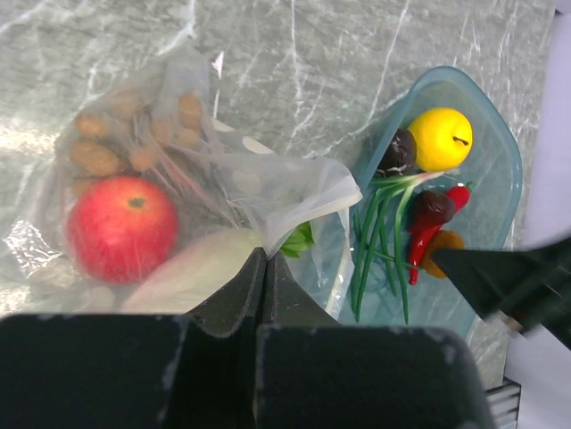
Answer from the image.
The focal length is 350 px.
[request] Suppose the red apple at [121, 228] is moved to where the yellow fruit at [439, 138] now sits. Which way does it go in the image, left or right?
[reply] right
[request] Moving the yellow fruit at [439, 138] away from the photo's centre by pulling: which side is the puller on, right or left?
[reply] right
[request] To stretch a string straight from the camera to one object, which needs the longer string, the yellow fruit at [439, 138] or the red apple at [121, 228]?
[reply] the yellow fruit
